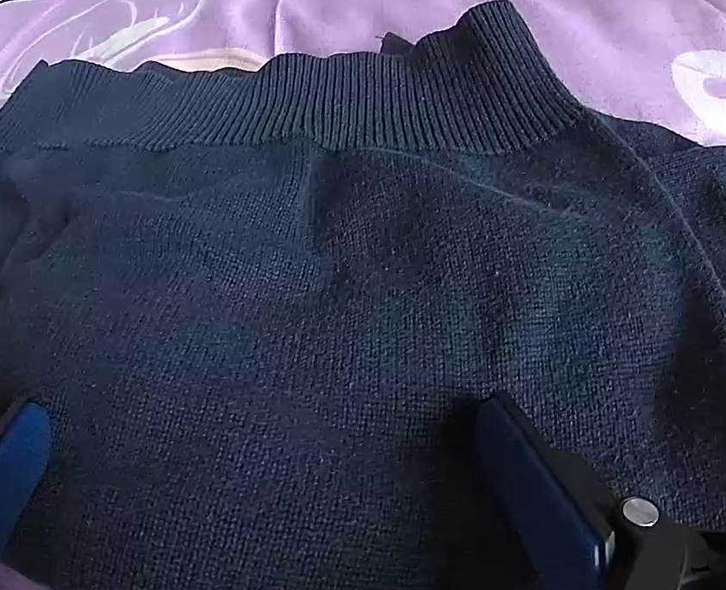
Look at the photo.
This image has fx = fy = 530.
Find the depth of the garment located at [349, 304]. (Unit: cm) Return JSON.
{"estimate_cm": 13.9}
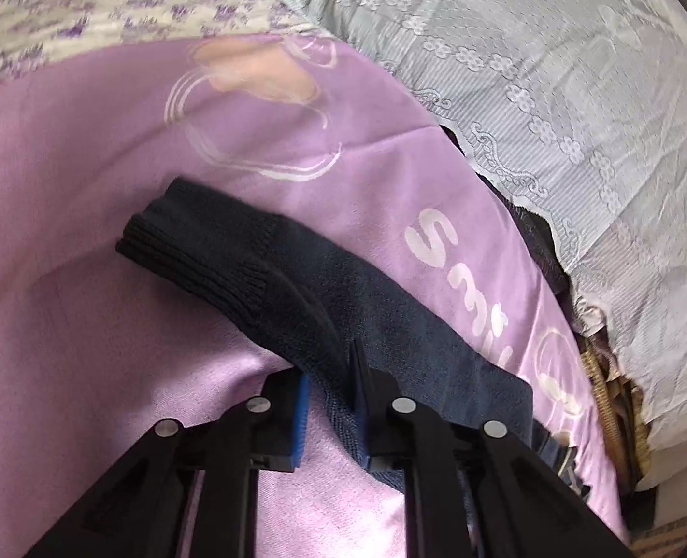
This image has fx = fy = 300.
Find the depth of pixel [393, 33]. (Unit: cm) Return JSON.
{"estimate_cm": 39.5}
